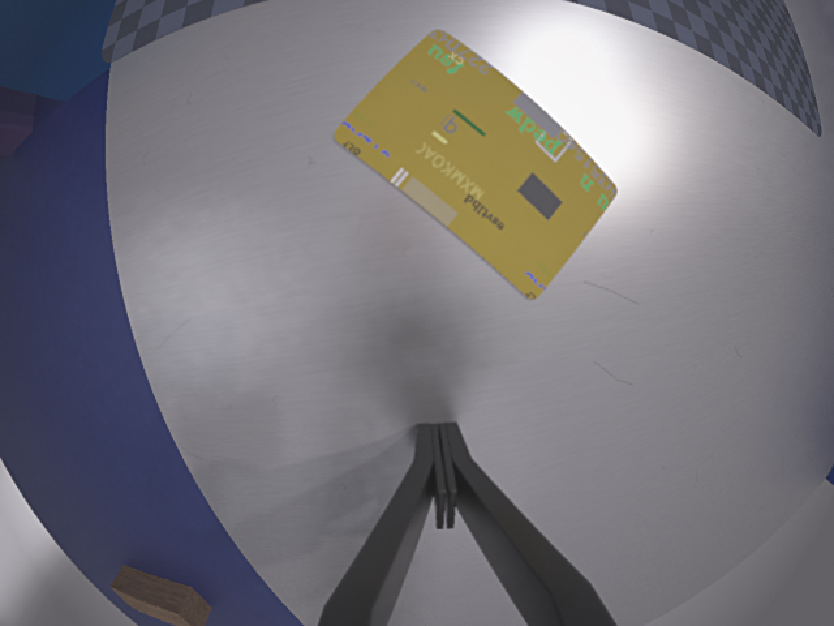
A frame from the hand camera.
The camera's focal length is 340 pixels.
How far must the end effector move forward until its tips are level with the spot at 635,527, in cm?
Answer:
about 0.7 cm
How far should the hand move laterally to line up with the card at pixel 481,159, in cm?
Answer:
right: 1.2 cm
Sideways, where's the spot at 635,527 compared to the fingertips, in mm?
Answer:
right: 132 mm
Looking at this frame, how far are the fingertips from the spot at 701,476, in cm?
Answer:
about 19.2 cm
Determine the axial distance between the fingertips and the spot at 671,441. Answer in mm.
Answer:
about 5 mm
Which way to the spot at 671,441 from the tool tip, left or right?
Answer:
right
